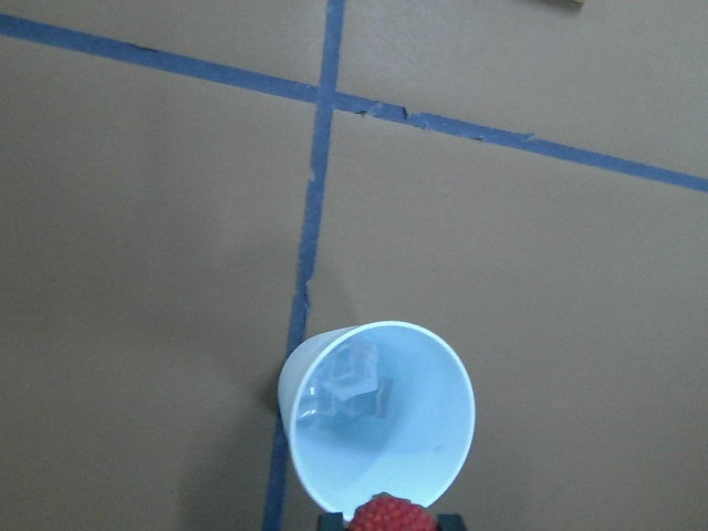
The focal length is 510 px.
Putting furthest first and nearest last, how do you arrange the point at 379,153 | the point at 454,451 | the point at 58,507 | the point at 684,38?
the point at 684,38 > the point at 379,153 > the point at 58,507 > the point at 454,451

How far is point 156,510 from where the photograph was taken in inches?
9.70

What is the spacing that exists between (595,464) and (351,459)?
179 mm

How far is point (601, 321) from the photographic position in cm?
33.5

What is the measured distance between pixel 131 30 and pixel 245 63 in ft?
0.184

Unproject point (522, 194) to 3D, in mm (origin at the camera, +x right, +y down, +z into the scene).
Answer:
(104, -46, 320)

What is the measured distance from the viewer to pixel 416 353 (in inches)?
8.99

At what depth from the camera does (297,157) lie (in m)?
0.276

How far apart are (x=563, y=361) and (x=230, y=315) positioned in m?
0.207

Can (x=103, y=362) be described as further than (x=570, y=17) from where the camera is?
No

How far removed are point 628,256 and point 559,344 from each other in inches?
3.20

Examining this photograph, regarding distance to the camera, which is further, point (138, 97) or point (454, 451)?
point (138, 97)

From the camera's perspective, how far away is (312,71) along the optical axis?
0.281m

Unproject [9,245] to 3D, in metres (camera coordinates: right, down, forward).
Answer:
(-0.156, -0.011, 0.233)

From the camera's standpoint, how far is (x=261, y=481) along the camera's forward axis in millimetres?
262

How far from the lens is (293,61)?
0.278 m

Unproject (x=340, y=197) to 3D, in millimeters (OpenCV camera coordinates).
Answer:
(-8, -39, 283)

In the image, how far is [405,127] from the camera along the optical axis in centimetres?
29.7

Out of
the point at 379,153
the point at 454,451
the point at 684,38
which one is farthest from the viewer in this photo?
the point at 684,38

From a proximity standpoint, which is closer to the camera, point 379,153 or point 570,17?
point 379,153

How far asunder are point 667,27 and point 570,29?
88 mm

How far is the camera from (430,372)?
0.227 m

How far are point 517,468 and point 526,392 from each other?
0.046 metres
